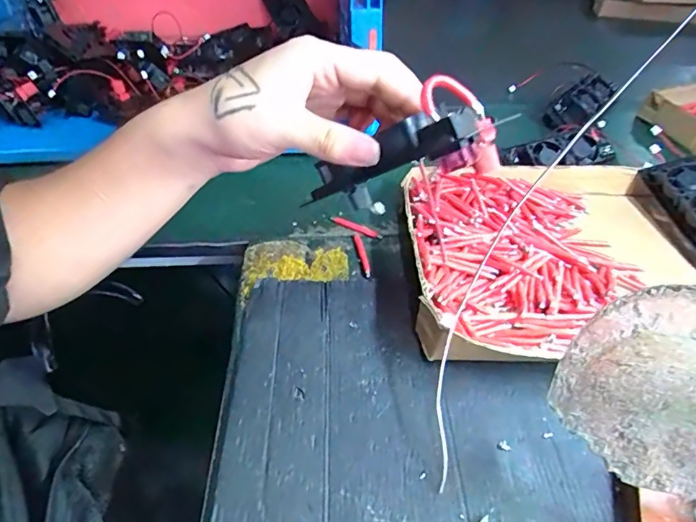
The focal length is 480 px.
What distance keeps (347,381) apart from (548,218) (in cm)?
24.5

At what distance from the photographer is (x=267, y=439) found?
0.308m

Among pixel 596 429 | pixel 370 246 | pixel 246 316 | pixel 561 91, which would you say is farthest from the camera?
pixel 561 91

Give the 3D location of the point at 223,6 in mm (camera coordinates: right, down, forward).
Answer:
(-192, -394, 739)

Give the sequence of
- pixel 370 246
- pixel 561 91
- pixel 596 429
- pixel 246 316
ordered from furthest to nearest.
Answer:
pixel 561 91, pixel 370 246, pixel 246 316, pixel 596 429

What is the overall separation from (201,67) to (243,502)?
2.010 ft

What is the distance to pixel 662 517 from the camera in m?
0.255

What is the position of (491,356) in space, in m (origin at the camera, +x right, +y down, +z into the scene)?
(0.097, 0.064, 0.321)

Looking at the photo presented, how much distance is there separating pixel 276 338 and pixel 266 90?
0.609ft

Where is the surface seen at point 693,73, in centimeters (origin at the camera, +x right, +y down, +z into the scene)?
(57.0, -31.0, 78.8)

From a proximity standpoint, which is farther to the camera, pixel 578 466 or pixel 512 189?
pixel 512 189

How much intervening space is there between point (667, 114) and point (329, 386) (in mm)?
564

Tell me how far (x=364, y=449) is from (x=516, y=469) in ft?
0.308

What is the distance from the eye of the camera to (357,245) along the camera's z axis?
1.482 feet

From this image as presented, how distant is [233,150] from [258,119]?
0.031 m

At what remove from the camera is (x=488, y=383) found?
33.7cm

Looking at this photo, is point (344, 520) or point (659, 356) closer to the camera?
point (659, 356)

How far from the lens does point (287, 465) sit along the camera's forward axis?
294 millimetres

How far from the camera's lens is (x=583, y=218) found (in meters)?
0.463

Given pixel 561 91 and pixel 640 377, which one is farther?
pixel 561 91

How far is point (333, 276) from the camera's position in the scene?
1.390 feet

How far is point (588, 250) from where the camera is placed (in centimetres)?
42.8

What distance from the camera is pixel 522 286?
0.373 meters
